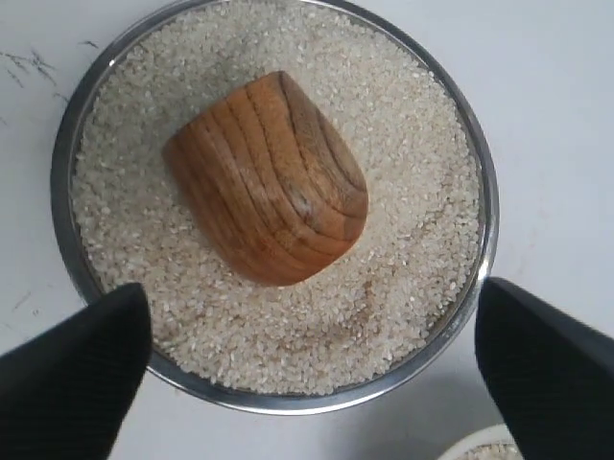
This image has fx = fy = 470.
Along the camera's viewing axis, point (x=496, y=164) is 12.4 inches out.
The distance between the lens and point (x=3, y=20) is 11.0 inches.
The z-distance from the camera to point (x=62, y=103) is 10.7 inches.
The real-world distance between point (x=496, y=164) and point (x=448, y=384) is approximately 5.7 inches.
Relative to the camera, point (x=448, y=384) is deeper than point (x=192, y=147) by 3.3 inches.
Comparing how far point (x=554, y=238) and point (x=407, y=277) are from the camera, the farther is point (x=554, y=238).
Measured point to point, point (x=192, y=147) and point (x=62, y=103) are 5.3 inches apart.
